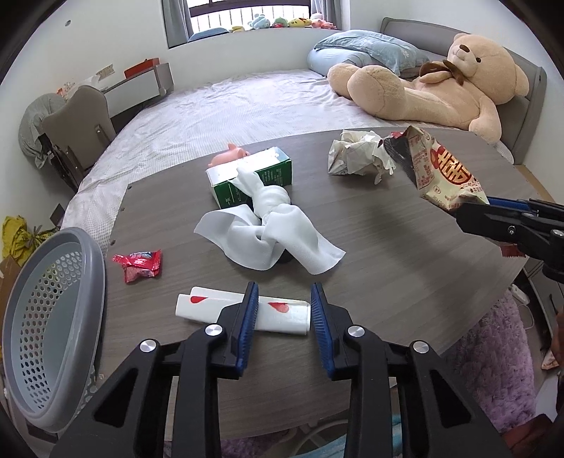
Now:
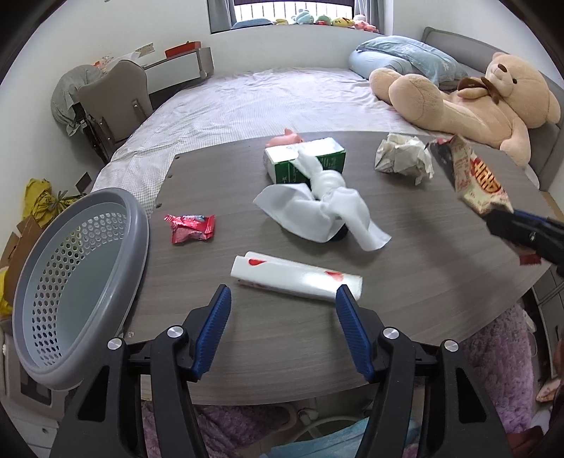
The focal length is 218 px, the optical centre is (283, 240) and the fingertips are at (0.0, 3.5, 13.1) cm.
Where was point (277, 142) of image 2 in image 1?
[219, 160]
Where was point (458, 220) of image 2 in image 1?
[429, 216]
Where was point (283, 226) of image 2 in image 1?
[226, 255]
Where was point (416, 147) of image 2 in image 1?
[371, 143]
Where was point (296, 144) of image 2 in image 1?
[239, 160]
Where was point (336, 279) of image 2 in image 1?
[281, 311]
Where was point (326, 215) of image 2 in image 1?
[263, 240]
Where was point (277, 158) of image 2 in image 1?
[217, 179]
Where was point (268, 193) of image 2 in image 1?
[207, 221]
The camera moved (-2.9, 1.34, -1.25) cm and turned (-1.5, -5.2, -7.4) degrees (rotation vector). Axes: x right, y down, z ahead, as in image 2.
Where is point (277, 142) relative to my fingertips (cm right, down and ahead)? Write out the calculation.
In image 1: (219, 160)
Lens distortion: too large to triangulate
Depth ≈ 22.8 cm
Right of the camera ≈ -0.7 cm
Down from the camera ≈ -11.1 cm
Offset = (right, down, depth) − fingertips = (-0.7, -11.1, 22.8) − (0.0, 3.5, 13.1) = (-0.7, -14.6, 9.7) cm
Would closing now pinch that exact spot? no
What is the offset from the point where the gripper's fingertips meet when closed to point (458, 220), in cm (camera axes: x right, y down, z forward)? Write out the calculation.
In image 1: (429, 216)
Lens distortion: too large to triangulate
Depth ≈ 17.9 cm
Right of the camera ≈ 19.1 cm
Down from the camera ≈ -2.2 cm
Offset = (right, down, depth) − fingertips = (19.1, -2.2, 17.9) − (0.0, 3.5, 13.1) = (19.1, -5.7, 4.8) cm
Would closing now pinch that exact spot? no
